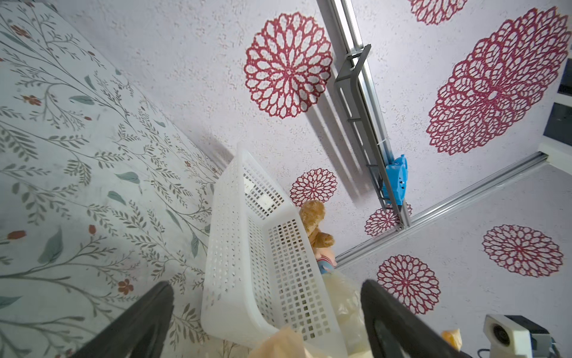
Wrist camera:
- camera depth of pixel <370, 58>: 0.457 m
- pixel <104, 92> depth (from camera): 0.310 m
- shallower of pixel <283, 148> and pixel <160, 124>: pixel <160, 124>
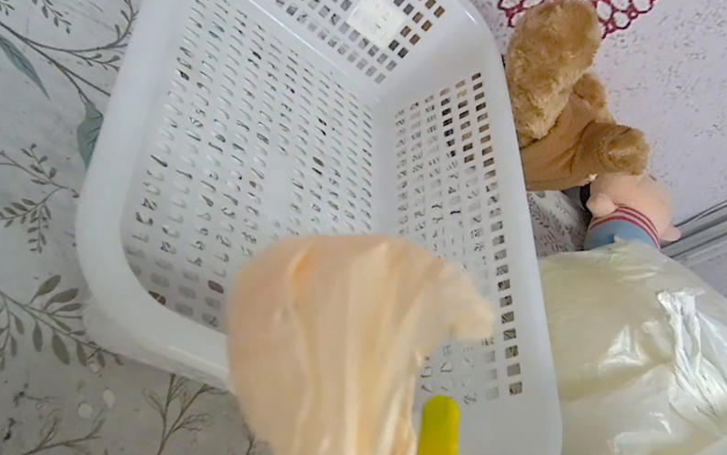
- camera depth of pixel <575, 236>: 0.703 m
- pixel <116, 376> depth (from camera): 0.276 m
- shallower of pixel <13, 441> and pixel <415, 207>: pixel <13, 441>
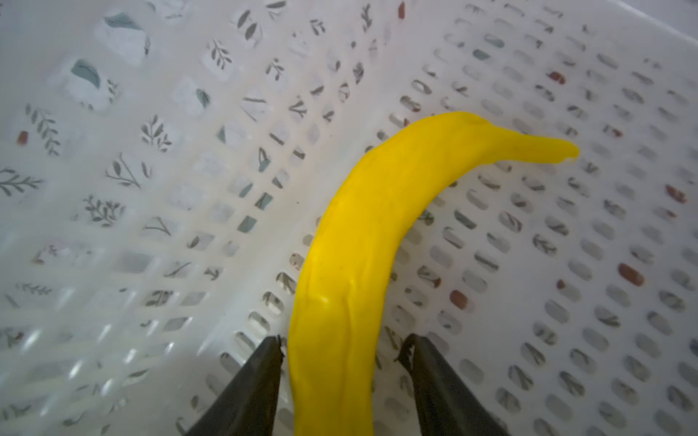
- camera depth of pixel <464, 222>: 0.110 m
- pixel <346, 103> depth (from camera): 0.108 m
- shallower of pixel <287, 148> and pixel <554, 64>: pixel <287, 148>
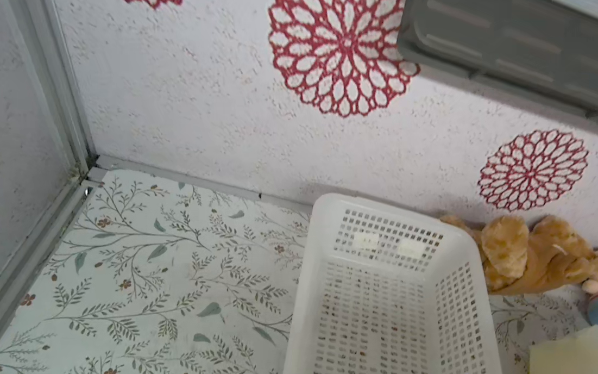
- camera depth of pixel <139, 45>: 0.524 m
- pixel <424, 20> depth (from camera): 0.359 m
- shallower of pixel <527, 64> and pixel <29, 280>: pixel <527, 64>
